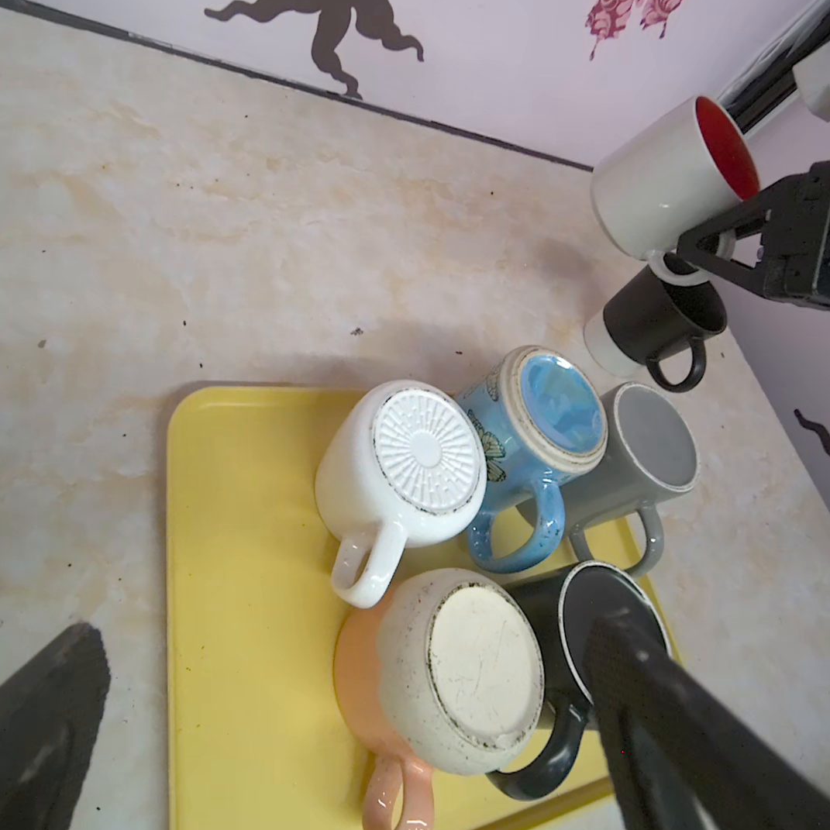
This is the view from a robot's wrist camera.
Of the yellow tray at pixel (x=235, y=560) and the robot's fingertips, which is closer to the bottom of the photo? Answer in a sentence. The robot's fingertips are closer to the bottom edge than the yellow tray at pixel (x=235, y=560).
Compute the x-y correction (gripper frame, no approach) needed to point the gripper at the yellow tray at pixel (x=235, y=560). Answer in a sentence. Aligning the claw with the yellow tray at pixel (x=235, y=560) in the gripper frame takes 6.4 centimetres left and 16.1 centimetres down.
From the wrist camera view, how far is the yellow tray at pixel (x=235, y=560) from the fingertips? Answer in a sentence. The yellow tray at pixel (x=235, y=560) lies roughly 24.6 centimetres from the fingertips.
